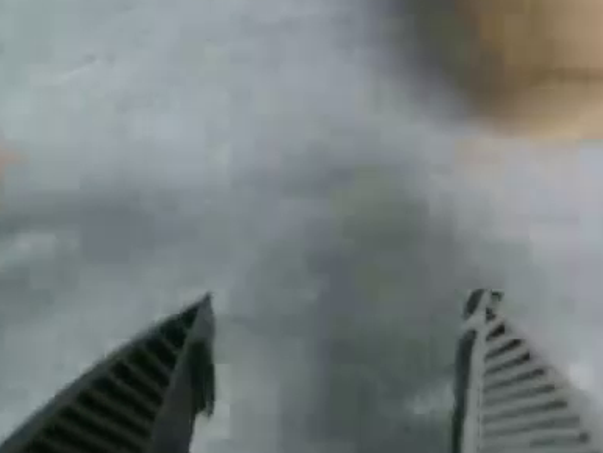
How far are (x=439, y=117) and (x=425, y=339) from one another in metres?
0.072

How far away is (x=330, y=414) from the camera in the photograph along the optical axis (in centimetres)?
20.0

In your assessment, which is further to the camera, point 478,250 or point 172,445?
point 478,250

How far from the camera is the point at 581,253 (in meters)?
0.231

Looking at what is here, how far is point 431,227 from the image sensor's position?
0.221m

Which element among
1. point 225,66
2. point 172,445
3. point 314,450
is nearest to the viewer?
point 172,445

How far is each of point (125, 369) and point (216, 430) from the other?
0.300 feet

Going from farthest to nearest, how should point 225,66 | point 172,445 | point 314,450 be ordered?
point 225,66
point 314,450
point 172,445

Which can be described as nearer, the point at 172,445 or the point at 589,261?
the point at 172,445

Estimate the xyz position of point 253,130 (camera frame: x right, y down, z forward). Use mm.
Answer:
(-15, -30, 215)

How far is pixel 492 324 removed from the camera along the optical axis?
0.395 feet

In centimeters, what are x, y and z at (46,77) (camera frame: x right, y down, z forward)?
(-7.6, -4.4, 20.4)

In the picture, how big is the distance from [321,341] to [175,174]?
6.5 cm

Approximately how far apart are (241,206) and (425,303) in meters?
0.062

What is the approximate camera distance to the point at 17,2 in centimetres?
20.8

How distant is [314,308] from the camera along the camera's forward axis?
0.206 metres

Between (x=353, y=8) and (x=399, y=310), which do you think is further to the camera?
(x=353, y=8)

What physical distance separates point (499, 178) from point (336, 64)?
64 mm

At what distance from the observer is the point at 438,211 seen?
0.223m

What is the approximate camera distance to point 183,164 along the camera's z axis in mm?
207

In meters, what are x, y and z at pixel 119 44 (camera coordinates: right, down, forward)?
(-0.056, -0.056, 0.212)

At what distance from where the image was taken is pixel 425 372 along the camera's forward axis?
0.688 feet
